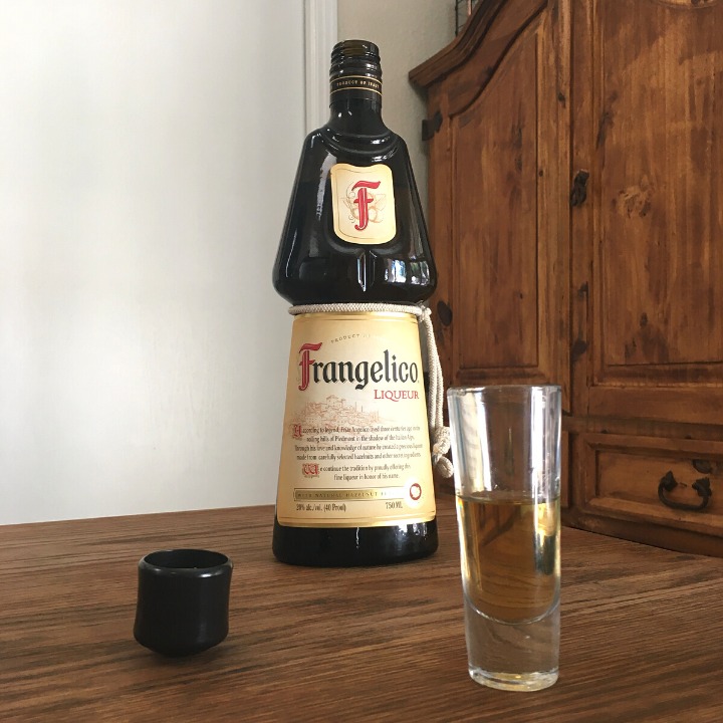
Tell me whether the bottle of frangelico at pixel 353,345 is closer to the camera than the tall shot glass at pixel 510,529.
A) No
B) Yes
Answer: A
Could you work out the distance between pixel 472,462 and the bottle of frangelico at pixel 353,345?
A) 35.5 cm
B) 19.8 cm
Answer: B
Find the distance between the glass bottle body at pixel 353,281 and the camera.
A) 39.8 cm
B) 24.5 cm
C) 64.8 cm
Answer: C
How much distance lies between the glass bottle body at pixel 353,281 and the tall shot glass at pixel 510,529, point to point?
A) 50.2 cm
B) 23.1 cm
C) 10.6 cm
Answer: B
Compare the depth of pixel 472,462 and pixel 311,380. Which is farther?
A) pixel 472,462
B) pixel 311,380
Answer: B
